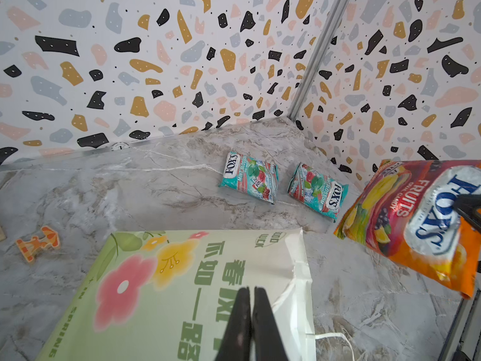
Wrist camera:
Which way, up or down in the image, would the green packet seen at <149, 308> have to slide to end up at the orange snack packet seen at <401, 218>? Up.
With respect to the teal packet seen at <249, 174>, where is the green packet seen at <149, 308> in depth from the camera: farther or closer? Closer.
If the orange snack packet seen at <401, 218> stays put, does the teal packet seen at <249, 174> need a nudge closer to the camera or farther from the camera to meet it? Closer.
